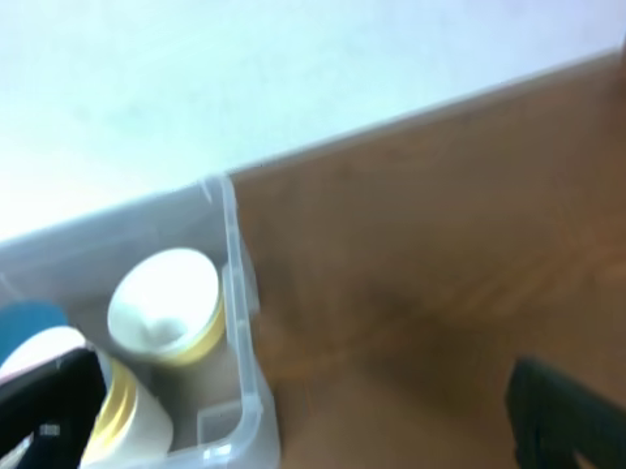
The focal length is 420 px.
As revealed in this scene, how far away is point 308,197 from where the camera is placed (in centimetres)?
59.5

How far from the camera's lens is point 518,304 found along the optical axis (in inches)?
16.64

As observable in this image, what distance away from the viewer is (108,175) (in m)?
0.586

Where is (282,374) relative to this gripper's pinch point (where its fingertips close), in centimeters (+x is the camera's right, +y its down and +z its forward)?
(-2.8, 10.7, 33.1)

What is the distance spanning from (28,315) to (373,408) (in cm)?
35.4

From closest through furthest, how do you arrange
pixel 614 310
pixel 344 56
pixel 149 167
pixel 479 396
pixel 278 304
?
1. pixel 479 396
2. pixel 614 310
3. pixel 278 304
4. pixel 344 56
5. pixel 149 167

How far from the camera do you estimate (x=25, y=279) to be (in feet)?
1.504

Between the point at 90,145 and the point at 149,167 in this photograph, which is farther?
the point at 149,167

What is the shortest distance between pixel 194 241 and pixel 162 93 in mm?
200

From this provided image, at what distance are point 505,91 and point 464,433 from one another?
1.698ft

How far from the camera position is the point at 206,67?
506 millimetres

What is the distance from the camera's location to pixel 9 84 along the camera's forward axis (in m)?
0.474

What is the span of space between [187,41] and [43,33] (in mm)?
151

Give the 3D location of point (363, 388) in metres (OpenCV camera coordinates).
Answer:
(0.047, 0.145, 0.399)

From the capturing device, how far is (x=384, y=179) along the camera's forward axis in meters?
0.586

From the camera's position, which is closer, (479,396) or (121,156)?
(479,396)

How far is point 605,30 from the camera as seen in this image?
60.7cm

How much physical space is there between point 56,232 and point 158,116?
0.198 m

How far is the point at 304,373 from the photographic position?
1.385ft

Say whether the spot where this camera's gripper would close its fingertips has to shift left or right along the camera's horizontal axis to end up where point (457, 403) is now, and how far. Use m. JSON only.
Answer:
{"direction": "right", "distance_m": 0.129}

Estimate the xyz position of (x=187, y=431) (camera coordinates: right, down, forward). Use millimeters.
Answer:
(-122, 191, 404)

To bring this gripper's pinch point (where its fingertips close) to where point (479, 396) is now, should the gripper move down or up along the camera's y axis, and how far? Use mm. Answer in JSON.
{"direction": "down", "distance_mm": 107}

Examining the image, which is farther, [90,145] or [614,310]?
[90,145]

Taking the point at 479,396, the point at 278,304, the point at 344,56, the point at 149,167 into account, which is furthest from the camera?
the point at 149,167

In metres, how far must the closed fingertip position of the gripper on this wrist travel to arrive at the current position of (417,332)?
0.353

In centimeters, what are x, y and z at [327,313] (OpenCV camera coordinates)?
(1.6, 8.6, 46.2)

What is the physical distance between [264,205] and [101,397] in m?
0.515
